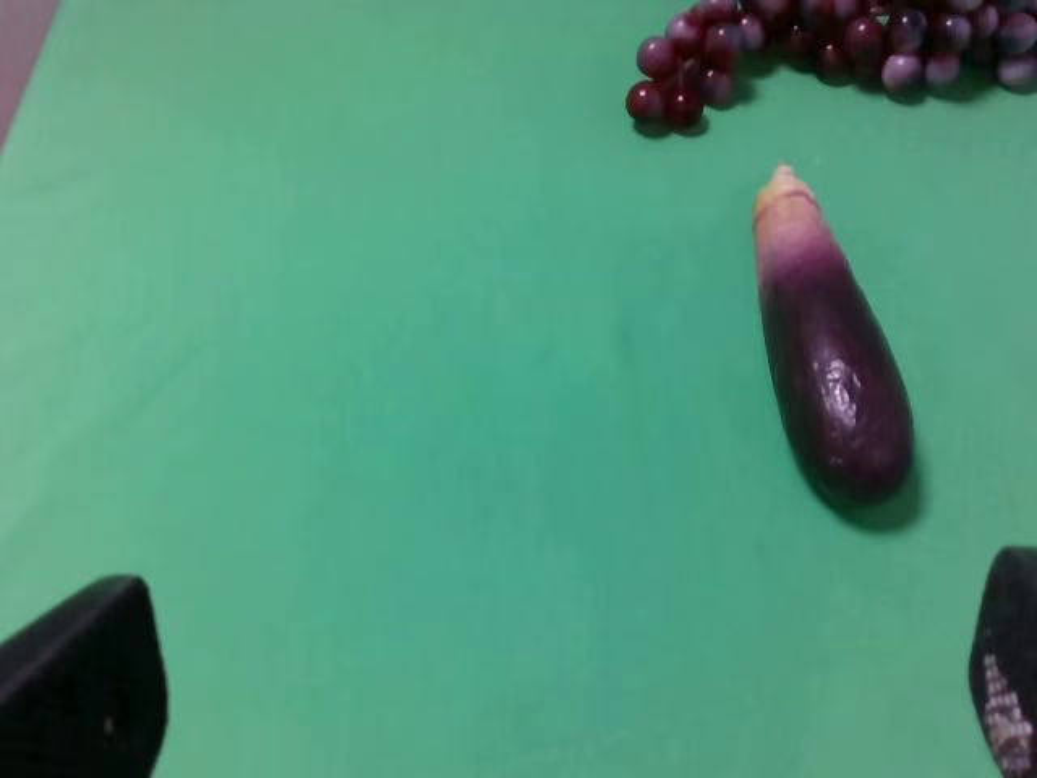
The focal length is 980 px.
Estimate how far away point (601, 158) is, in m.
0.454
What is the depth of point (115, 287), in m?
0.422
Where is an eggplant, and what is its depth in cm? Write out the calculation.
Pixel: (832, 352)
Edge pixels: (767, 352), (876, 321)
Span in the image = sqrt((876 - 767)**2 + (352 - 321)**2) = 113 px
Actual span ~ 4.0 cm
Depth = focal length * actual span / span in the image = 980 * 4.0 / 113 = 34.7 cm
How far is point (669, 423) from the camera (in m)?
0.383
